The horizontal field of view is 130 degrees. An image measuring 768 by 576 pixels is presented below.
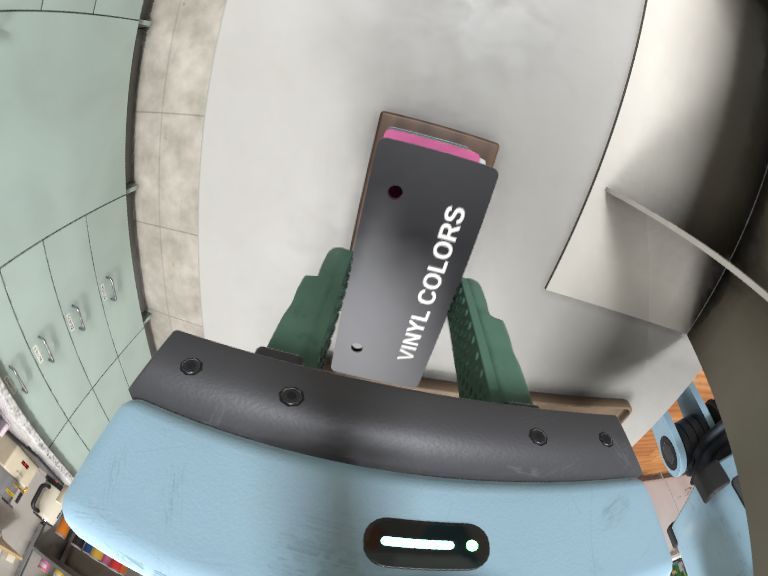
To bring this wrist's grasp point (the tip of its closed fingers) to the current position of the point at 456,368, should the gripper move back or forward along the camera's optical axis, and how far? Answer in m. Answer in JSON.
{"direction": "back", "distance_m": 0.029}

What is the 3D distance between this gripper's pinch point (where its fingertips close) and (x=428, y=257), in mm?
19

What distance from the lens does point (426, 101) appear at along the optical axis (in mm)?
173

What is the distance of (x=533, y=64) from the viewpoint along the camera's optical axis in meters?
0.15

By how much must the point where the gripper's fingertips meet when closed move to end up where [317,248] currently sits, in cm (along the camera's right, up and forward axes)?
(-5.3, 2.4, 7.2)

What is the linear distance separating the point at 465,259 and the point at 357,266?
4.6 cm

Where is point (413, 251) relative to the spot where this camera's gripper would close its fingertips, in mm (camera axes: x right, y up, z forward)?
(4, 13, -13)

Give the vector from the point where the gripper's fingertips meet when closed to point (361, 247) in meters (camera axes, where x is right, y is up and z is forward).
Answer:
(-0.018, 0.014, -0.013)

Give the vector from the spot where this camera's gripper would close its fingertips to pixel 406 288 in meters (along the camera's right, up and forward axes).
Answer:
(0.002, -0.003, -0.004)

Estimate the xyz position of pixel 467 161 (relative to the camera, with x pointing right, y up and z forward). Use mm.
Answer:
(32, 48, 119)

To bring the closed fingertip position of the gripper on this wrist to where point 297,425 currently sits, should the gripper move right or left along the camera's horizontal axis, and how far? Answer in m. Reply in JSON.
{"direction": "left", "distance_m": 0.023}

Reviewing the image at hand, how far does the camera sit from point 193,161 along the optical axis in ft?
3.34

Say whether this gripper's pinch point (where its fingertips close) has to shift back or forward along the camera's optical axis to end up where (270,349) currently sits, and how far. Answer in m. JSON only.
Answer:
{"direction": "back", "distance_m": 0.074}

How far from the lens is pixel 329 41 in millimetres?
157

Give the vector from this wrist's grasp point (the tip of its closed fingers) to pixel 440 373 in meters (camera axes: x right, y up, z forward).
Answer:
(0.039, -0.075, 0.124)

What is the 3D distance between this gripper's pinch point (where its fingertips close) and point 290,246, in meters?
0.11

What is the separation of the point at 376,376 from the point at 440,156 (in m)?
0.12

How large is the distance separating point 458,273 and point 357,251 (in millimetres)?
44

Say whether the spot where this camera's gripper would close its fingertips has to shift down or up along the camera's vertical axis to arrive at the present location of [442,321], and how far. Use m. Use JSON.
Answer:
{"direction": "down", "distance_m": 0.018}

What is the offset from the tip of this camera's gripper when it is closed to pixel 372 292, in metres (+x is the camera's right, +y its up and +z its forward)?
(-0.013, -0.005, -0.002)
